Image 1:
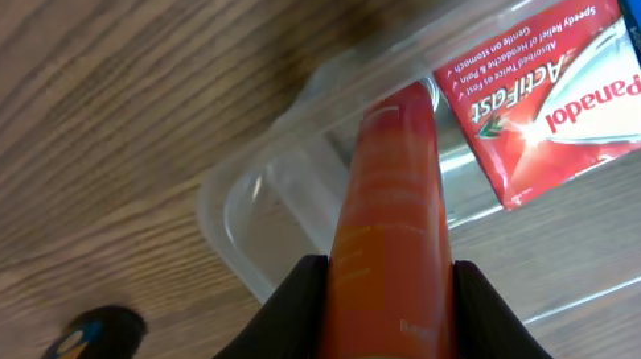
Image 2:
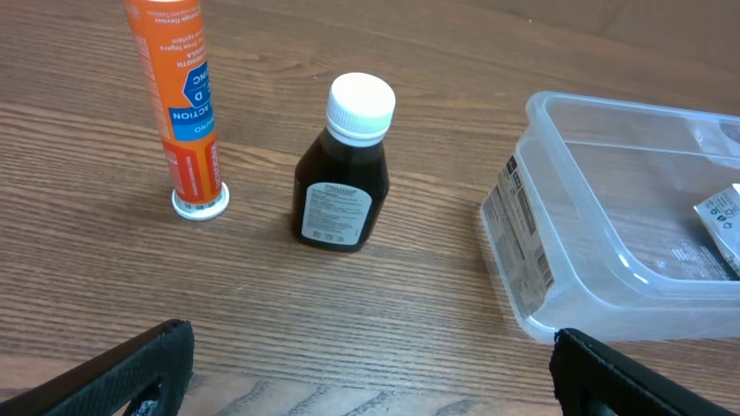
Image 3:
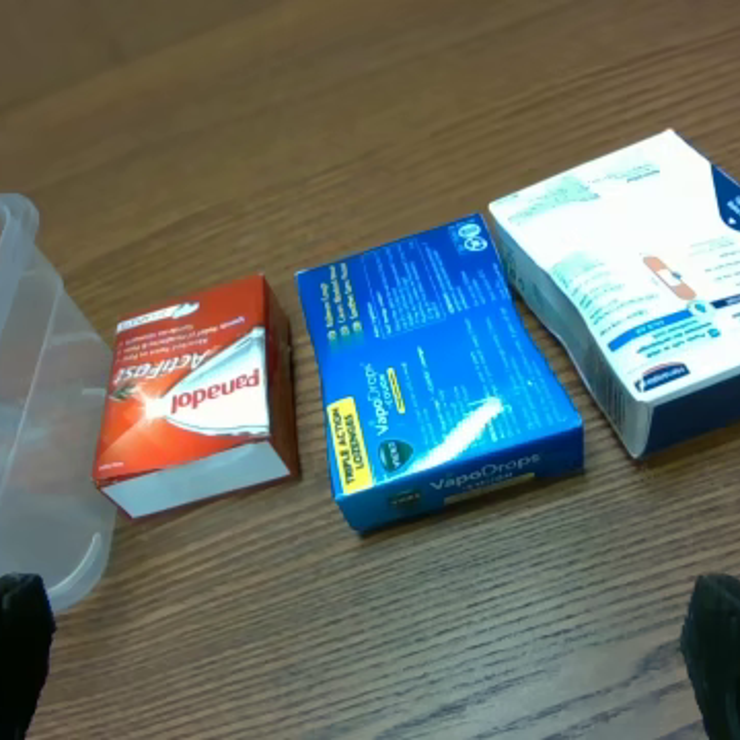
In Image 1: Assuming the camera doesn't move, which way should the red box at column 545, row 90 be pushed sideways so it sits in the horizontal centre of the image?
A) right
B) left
B) left
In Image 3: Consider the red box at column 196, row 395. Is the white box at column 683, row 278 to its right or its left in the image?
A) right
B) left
A) right
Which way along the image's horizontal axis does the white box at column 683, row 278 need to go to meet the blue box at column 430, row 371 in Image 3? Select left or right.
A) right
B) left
B) left
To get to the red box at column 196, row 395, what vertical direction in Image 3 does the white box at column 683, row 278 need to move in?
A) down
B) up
A) down
